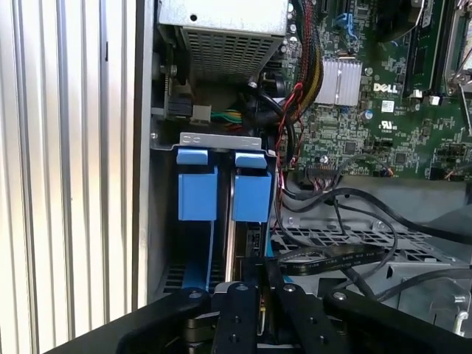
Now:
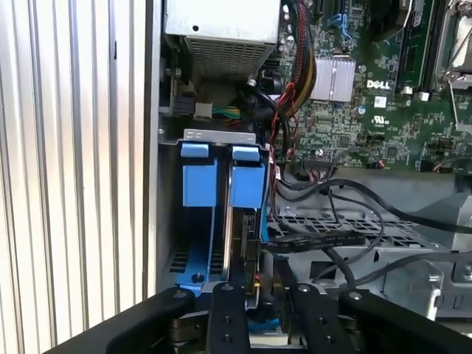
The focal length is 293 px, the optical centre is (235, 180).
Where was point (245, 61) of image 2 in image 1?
[247, 59]
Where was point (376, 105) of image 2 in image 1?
[383, 109]
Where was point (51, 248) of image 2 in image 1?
[35, 264]
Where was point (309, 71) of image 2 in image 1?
[315, 72]
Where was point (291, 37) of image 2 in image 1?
[294, 38]
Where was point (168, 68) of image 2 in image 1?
[162, 65]
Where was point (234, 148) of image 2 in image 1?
[237, 154]
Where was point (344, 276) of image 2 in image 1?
hidden
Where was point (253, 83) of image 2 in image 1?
[254, 86]
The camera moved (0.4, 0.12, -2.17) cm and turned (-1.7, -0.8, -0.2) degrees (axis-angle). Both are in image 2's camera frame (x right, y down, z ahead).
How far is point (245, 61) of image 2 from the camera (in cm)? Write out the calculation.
In image 1: (247, 59)
Lens distortion: small
With the camera's turn undone = (247, 59) rotated by (1.7, 0.8, 0.2) degrees = (252, 49)
Disparity in y = 49 − 61 = -12 px
Pixels from centre = 49 − 180 = -131 px
Depth = (focal length × move down − pixels from centre × move ahead) / disparity = (293 × 0.12 − (-131) × (-2.17)) / (-12) = (35.16 − 284.27) / (-12) = -249.11 / (-12) = 20.8 cm
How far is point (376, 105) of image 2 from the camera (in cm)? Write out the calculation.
In image 1: (383, 109)
Lens distortion: small
With the camera's turn undone = (383, 109) rotated by (1.7, 0.8, 0.2) degrees = (390, 100)
Disparity in x = 390 − 376 = 14 px
Pixels from centre = 390 − 235 = 155 px
Depth = (focal length × move right − pixels from centre × move ahead) / disparity = (293 × 0.4 − 155 × (-2.17)) / 14 = (117.2 − (-336.35)) / 14 = 453.55 / 14 = 32.4 cm
